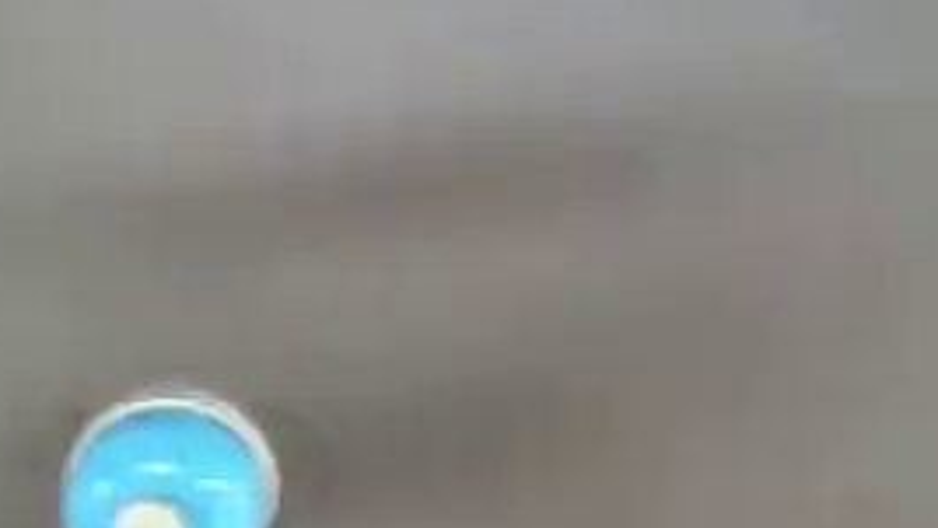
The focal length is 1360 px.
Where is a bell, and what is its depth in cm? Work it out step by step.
Location: (169, 501)
Edge pixels: (61, 494), (278, 494)
Apparent span = 278 - 61 = 217 px
Physical span: about 6.4 cm
Depth = focal length * physical span / apparent span = 1360 * 6.4 / 217 = 40.1 cm
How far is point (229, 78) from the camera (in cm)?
39.5
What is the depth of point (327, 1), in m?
0.39
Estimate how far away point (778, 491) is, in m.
0.43
